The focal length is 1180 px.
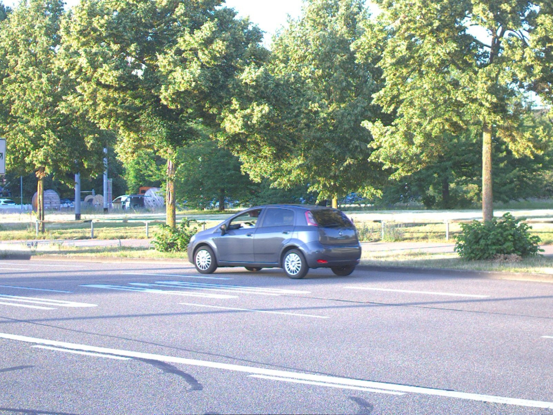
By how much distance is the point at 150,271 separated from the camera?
993 inches

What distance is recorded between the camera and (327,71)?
38755 millimetres

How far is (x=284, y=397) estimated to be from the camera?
9196mm

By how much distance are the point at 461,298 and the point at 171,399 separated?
1042cm

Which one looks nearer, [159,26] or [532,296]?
[532,296]

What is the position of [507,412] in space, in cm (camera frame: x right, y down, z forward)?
(169, 149, 870)

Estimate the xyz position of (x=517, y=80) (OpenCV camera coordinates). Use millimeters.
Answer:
(5186, -2702, 25529)

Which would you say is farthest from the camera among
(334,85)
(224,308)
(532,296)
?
(334,85)

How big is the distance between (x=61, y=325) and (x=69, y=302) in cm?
340

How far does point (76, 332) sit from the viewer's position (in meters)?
13.5

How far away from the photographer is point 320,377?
10203 millimetres

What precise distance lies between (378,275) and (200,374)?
46.4 feet

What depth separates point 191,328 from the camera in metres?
14.1

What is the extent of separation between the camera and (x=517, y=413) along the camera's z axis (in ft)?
28.3

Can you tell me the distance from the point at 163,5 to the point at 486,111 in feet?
35.6

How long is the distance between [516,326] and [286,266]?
31.0 ft

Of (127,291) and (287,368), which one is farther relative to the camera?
(127,291)

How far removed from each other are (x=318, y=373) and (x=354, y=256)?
1248 centimetres

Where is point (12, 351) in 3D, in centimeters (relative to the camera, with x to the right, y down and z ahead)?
(-262, 142, 1173)

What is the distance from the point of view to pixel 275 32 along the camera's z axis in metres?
33.7

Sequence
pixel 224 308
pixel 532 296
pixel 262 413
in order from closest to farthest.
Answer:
pixel 262 413 → pixel 224 308 → pixel 532 296

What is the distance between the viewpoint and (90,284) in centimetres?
2156
